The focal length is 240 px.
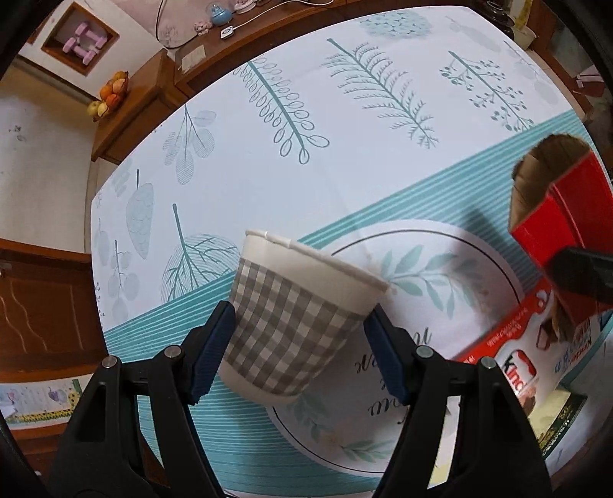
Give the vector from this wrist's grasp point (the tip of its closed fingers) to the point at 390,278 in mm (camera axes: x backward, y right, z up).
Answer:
(-5, 55, 13)

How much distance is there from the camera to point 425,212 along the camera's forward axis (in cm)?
13.5

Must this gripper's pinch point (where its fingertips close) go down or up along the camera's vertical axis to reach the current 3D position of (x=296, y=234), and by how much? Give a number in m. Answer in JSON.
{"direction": "up", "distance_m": 0.040}

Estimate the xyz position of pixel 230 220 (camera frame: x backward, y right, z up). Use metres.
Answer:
(-0.177, -0.054, 0.018)

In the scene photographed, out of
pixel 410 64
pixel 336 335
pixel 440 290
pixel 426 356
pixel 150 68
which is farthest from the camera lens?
pixel 150 68

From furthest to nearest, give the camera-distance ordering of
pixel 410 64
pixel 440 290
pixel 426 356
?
pixel 410 64, pixel 440 290, pixel 426 356

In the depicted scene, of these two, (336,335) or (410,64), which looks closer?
(336,335)

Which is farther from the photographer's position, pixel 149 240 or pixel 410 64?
pixel 149 240

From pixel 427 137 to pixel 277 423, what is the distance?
23.9 cm

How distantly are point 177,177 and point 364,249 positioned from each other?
7.36 inches

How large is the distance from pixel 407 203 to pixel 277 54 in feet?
0.70

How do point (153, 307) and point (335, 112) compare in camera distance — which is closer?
point (335, 112)

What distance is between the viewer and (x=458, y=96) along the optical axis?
0.14 metres

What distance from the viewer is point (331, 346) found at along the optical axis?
0.09m

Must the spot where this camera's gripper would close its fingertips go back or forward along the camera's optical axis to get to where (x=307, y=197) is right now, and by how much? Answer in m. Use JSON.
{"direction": "forward", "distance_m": 0.030}

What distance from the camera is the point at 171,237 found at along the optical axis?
196 millimetres

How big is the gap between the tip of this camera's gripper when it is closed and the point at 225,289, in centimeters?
6.9

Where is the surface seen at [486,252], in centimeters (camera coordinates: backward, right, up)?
(-11.8, 12.0, -0.6)

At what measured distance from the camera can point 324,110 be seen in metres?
0.17

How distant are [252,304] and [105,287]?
271 millimetres

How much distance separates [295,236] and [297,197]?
0.03m

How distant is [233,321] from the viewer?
10.4 centimetres

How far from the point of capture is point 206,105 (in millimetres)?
213

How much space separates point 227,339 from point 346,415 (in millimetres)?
105

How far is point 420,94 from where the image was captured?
146 mm

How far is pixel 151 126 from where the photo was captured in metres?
0.81

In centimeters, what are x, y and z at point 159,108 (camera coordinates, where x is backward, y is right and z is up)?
(-75.1, -59.8, 57.1)
